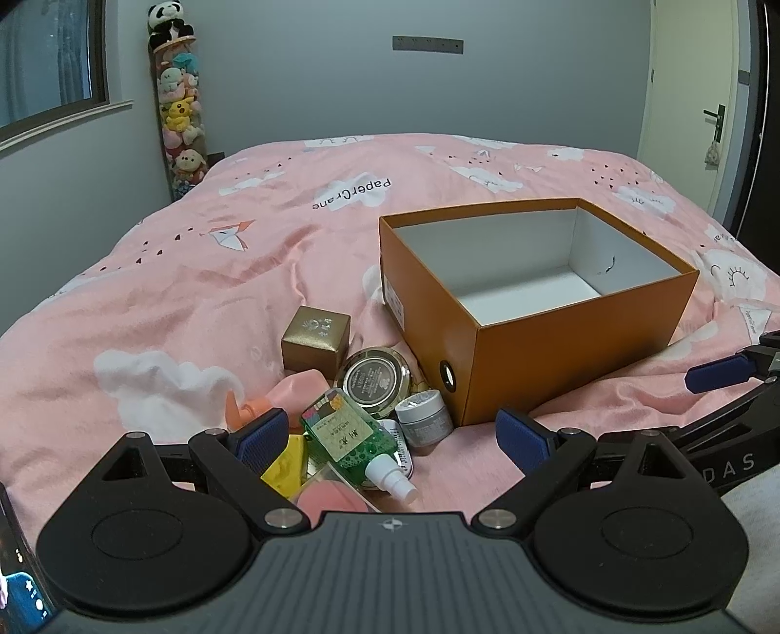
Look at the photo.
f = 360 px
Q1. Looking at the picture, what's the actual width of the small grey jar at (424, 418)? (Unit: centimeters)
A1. 4.0 centimeters

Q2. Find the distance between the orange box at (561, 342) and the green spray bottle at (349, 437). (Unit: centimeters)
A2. 17.7 centimeters

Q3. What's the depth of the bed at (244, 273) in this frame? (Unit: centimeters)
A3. 44.6 centimeters

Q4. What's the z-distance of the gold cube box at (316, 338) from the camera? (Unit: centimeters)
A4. 35.3 centimeters

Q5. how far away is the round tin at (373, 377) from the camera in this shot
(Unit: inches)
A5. 12.9 inches

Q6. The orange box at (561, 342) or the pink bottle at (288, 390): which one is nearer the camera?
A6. the orange box

